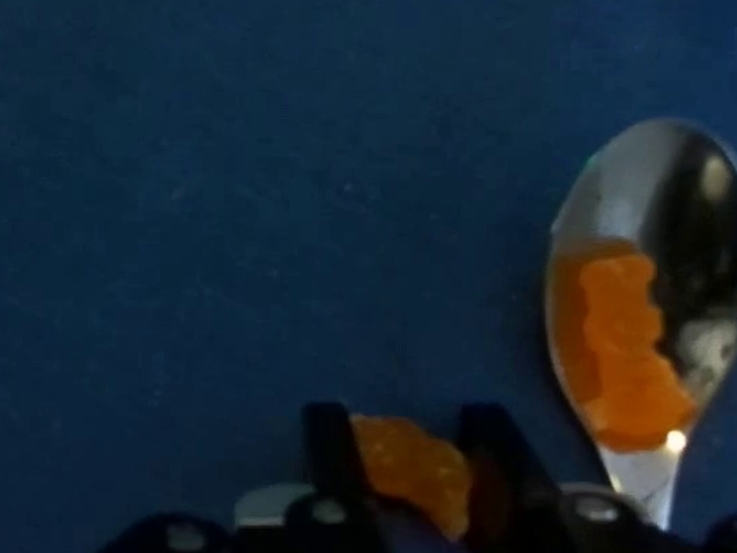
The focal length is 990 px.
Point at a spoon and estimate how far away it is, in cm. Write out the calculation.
Location: (660, 200)
Endpoints: (588, 430), (708, 133)
Size in the image = √((708 − 588)² + (430 − 133)²) = 320 px
True size ≈ 5.3 cm
Depth = focal length × true size ÷ size in the image = 990 × 5.3 ÷ 320 = 16.4 cm
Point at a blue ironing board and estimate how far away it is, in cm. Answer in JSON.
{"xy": [144, 126], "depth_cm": 17.9}
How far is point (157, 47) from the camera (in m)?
0.179
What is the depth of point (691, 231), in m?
0.164
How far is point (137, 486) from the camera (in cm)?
17.9
